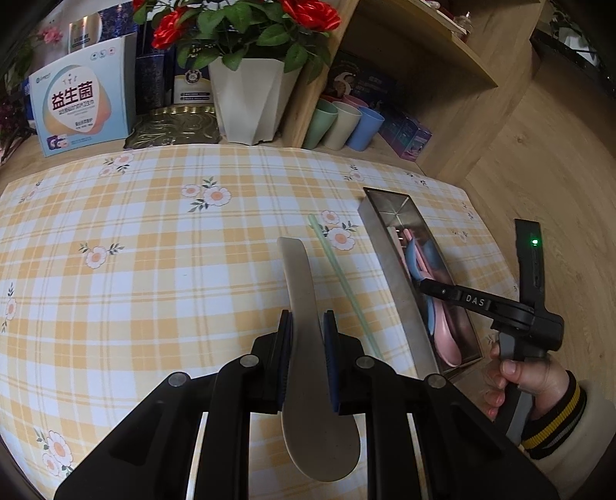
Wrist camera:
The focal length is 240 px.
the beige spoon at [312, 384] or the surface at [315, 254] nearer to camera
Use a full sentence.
For the beige spoon at [312, 384] versus the surface at [315, 254], closer to the camera is the beige spoon at [312, 384].
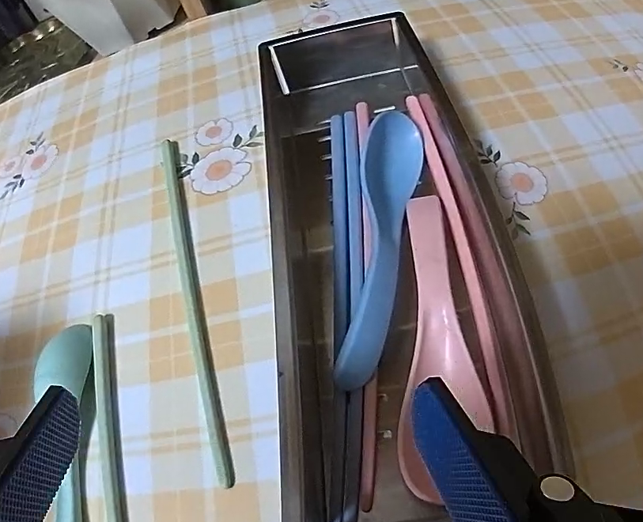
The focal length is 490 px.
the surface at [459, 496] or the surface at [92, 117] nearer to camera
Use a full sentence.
For the surface at [459, 496] versus the surface at [92, 117], closer to the camera is the surface at [459, 496].
